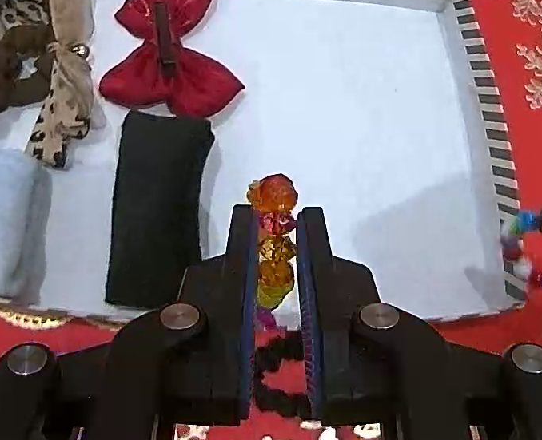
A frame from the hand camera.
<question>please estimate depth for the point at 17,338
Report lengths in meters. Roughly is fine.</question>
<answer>Around 0.25 meters</answer>
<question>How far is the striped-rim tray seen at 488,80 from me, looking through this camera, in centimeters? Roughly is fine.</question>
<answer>Around 28 centimeters</answer>
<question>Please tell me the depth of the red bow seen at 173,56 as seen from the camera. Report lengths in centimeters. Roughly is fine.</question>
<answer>Around 28 centimeters</answer>
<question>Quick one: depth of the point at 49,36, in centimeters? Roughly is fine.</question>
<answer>Around 27 centimeters</answer>
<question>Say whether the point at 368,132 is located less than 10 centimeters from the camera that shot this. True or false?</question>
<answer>False</answer>
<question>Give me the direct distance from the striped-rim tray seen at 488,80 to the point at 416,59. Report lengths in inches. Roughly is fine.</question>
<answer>Around 2 inches</answer>
